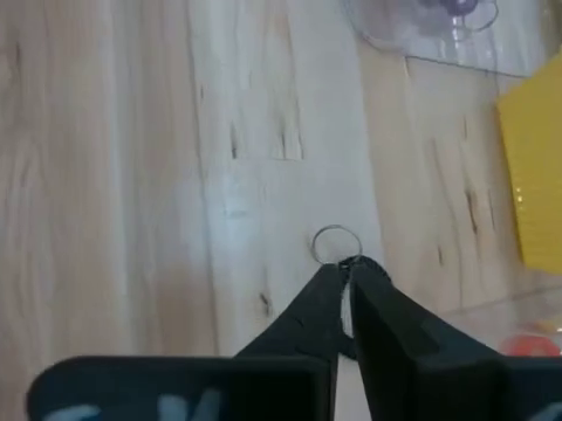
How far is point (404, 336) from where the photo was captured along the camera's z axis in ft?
0.210

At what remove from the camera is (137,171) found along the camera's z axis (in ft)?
0.540

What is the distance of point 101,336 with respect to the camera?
0.494 ft

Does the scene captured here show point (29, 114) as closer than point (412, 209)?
Yes

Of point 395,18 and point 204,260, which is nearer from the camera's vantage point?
point 204,260

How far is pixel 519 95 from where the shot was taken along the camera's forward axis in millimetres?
247

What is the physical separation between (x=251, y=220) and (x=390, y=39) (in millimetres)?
149

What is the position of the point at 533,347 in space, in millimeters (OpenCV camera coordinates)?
(166, 91, 237)

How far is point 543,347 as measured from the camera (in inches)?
9.32

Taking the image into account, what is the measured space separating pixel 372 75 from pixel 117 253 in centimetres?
16.9

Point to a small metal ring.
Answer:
(335, 243)

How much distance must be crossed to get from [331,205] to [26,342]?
14.1cm

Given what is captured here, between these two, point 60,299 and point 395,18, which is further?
point 395,18

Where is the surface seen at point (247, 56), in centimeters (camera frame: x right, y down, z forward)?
(-1.6, -7.7, 19.3)

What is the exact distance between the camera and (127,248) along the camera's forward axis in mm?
159

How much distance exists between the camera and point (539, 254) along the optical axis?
0.793ft

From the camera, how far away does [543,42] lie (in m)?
0.304

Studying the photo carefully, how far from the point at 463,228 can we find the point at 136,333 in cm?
19.7
